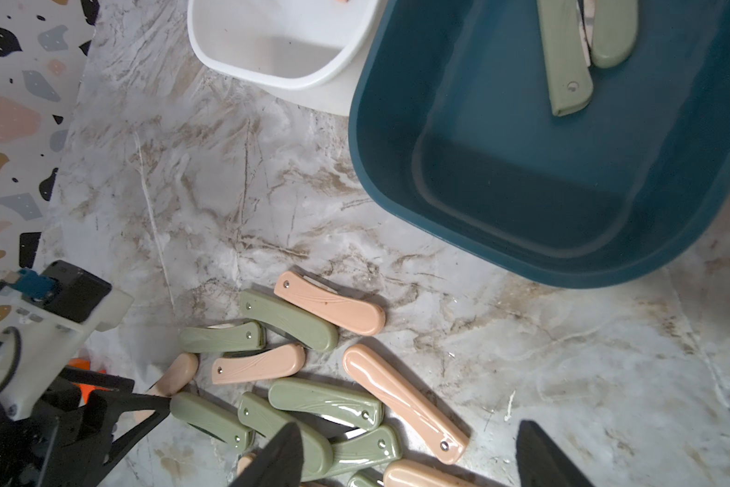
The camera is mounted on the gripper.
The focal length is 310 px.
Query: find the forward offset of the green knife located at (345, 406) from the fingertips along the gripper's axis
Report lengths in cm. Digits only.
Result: 9.2
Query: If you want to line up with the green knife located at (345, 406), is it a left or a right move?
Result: left
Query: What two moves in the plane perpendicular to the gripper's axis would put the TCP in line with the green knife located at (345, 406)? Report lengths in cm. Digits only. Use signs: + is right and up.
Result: (-4.8, -9.6)
